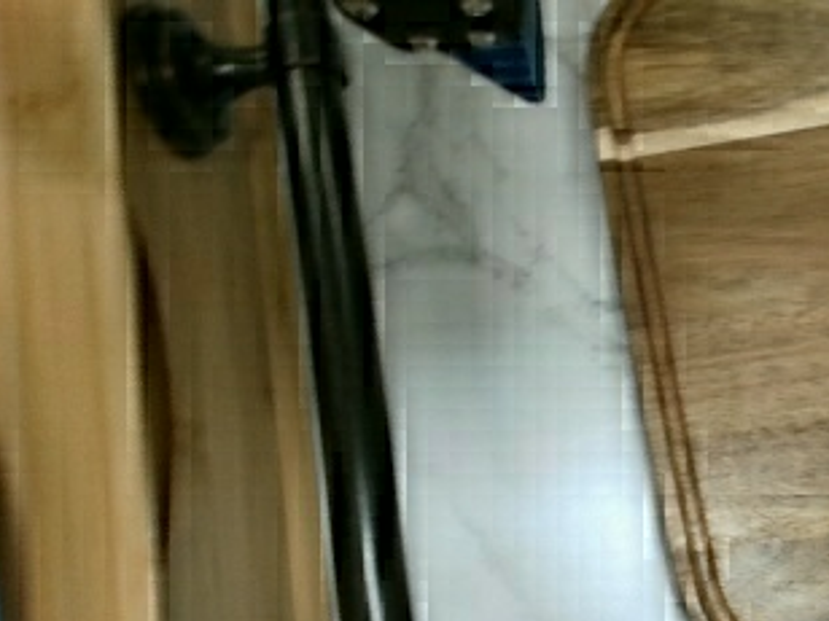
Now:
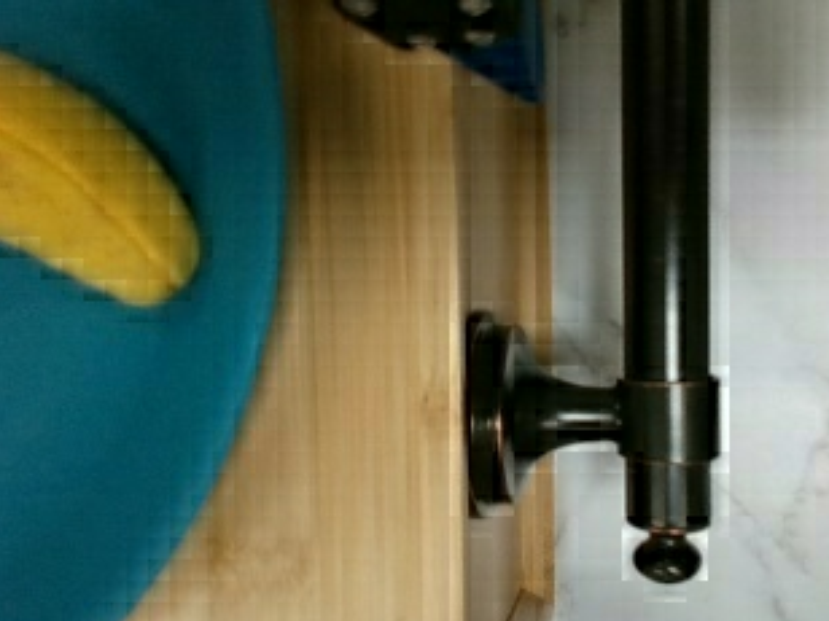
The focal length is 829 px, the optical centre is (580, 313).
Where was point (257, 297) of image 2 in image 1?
out of view
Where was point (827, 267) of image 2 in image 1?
[567, 570]
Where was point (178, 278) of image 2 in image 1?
out of view
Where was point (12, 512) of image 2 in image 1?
out of view
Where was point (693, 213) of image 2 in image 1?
[384, 583]
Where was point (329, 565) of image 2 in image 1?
out of view
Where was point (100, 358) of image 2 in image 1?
out of view
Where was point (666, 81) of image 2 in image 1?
[350, 481]
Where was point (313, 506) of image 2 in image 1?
out of view
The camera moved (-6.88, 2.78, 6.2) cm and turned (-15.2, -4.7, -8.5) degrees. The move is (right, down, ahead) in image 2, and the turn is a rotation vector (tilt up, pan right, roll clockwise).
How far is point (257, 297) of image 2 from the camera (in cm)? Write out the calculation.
In image 1: out of view, so can't triangulate
Estimated depth ≈ 14.3 cm
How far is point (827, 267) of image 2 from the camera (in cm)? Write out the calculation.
In image 1: (567, 570)
Lens distortion: small
Without the rotation = (567, 570) rotated by (15.2, 4.7, 8.5) degrees = (614, 343)
Disparity in x = 614 - 827 = -213 px
Pixels from centre = 614 - 580 = 34 px
Depth = (focal length · move right - pixels from centre · move ahead) / disparity = (829 · (-6.88) - 34 · 6.2) / (-213) = (-5703.52 - 210.8) / (-213) = -5914.32 / (-213) = 27.8 cm
